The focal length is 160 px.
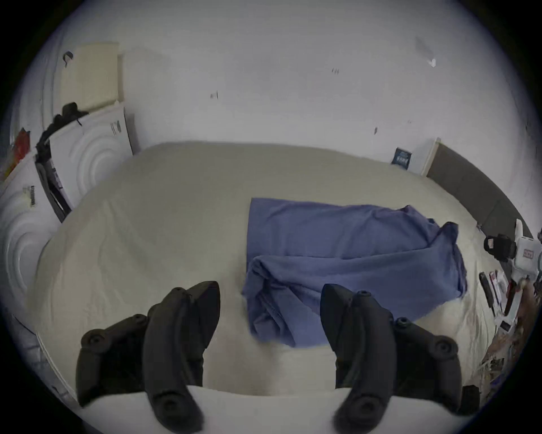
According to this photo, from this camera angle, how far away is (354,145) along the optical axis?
755 millimetres

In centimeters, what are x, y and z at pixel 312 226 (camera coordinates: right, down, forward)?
(8.1, 1.8, 31.0)

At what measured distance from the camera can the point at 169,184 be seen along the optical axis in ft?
1.335

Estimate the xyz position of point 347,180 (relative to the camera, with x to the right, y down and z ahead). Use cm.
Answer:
(24.9, -12.1, 48.1)

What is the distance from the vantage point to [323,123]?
0.703 m

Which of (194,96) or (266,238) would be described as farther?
(194,96)

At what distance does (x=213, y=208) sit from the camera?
13.24 inches

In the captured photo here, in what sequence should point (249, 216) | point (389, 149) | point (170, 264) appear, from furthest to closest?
point (389, 149) > point (249, 216) > point (170, 264)

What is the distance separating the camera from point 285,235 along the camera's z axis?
0.292 meters

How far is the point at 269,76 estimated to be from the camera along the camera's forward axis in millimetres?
561

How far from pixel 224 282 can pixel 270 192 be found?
0.807 ft

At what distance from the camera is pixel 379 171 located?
59.6 cm

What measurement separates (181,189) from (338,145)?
31.28 inches

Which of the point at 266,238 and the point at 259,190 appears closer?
the point at 266,238

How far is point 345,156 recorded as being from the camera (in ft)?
2.296

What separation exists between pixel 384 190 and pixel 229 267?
0.548 meters

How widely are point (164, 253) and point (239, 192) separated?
22.3 centimetres

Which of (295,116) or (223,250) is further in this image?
(295,116)

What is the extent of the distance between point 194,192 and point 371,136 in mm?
934

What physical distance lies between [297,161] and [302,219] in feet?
1.080

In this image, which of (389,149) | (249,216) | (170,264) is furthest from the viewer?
(389,149)

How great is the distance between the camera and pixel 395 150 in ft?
2.552

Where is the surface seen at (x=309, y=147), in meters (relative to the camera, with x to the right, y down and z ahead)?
(0.189, -0.348, 0.739)
